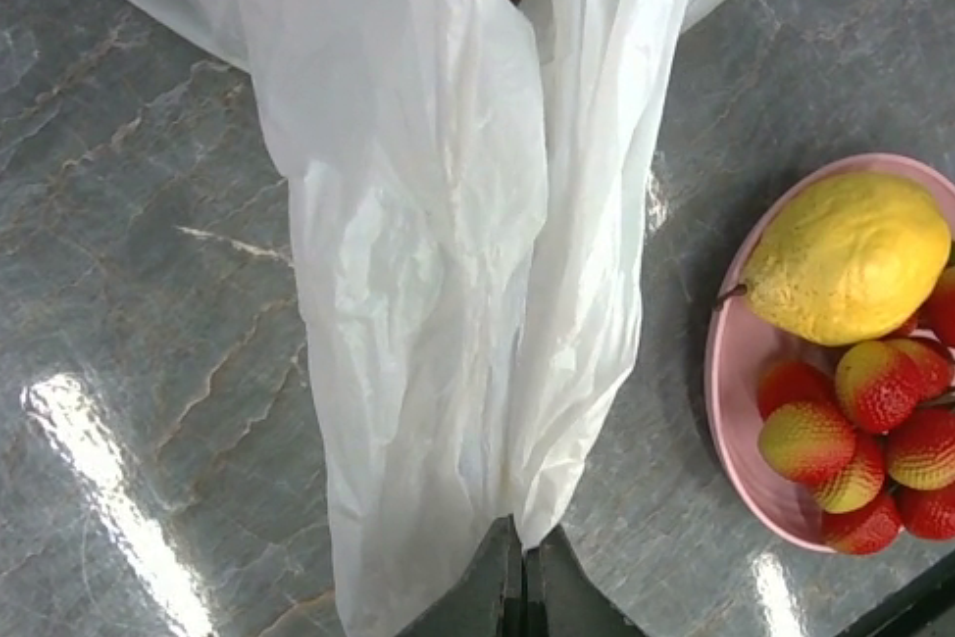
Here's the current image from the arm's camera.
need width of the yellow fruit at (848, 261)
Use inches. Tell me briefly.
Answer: Looks like 2.8 inches.
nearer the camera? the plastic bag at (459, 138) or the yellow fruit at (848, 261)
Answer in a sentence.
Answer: The plastic bag is closer to the camera.
